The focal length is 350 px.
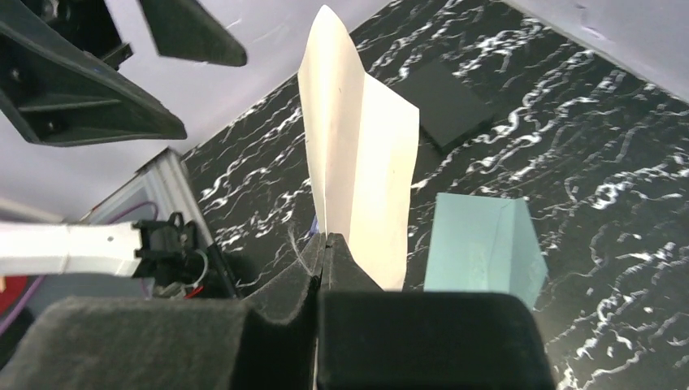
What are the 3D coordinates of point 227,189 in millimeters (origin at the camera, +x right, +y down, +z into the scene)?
(-229, -17, 688)

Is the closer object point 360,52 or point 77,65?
point 77,65

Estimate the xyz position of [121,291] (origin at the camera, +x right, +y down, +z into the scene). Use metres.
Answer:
(-0.429, 0.178, 0.669)

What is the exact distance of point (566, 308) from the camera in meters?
0.439

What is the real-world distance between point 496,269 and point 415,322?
0.498m

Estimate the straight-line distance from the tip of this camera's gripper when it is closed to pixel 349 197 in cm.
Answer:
2.3

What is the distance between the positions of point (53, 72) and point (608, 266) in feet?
1.877

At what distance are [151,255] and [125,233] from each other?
4.6 cm

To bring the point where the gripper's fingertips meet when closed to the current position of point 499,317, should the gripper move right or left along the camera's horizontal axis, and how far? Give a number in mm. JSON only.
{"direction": "right", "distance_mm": 22}

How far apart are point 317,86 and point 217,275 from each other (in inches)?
20.92

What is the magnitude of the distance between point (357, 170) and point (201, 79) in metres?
0.655

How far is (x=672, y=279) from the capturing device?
0.418 metres

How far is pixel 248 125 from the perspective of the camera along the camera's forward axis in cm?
74.0

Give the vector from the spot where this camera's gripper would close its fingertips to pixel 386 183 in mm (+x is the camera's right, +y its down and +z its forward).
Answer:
(29, -26, 34)

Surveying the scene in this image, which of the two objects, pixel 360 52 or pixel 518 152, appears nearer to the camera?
pixel 518 152

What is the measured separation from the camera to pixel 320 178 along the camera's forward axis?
140 millimetres

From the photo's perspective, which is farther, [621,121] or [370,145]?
[621,121]

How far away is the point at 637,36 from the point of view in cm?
51.5

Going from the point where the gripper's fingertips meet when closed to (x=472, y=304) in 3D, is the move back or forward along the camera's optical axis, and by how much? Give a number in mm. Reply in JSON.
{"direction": "back", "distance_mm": 116}

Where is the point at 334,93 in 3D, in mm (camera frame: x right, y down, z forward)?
(-4, -43, 145)

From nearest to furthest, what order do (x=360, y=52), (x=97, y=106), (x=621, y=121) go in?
(x=97, y=106)
(x=621, y=121)
(x=360, y=52)

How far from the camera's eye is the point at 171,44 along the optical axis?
0.267 m

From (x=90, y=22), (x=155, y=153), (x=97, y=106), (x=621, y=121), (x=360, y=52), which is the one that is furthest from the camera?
(x=155, y=153)

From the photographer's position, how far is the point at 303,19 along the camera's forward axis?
2.387 feet

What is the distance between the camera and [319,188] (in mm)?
141

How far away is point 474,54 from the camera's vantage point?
0.635 metres

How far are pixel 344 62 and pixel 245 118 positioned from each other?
0.645 m
